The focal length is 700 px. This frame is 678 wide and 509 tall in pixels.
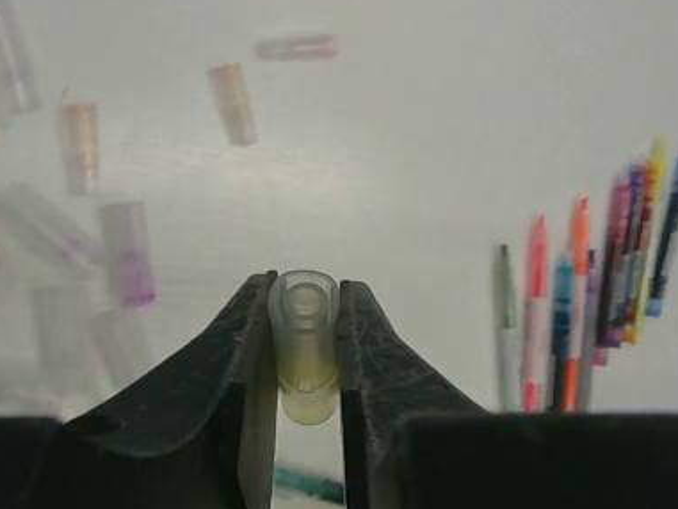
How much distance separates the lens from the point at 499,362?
1.256 ft

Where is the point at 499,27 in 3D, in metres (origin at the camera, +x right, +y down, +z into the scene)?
(0.085, -0.120, 0.361)

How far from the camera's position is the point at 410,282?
342 mm

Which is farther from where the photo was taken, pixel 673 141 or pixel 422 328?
pixel 673 141

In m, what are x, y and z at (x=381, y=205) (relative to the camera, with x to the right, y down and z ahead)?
(0.020, -0.023, 0.329)

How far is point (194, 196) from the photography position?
27.7 centimetres

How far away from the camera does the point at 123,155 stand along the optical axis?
0.259m

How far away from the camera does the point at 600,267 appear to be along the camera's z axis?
426 millimetres

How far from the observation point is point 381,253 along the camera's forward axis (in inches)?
13.05

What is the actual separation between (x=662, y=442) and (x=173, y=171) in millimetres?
253

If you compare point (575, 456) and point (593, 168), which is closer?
point (575, 456)

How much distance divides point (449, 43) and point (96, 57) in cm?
17.4

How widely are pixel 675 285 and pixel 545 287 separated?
0.134 meters

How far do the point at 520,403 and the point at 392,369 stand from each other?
1.057 ft

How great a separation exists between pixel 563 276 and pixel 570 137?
8.0 cm

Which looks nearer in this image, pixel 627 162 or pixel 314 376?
pixel 314 376

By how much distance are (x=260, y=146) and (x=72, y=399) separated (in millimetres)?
122

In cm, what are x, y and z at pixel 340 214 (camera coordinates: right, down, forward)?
(0.1, -1.8, 31.6)

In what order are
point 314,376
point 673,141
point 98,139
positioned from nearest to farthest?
point 314,376 → point 98,139 → point 673,141

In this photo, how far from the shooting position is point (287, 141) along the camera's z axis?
297 mm

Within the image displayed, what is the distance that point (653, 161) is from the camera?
44.6 centimetres

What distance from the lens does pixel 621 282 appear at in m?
0.426

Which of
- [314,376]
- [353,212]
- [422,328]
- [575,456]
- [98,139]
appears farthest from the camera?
[422,328]
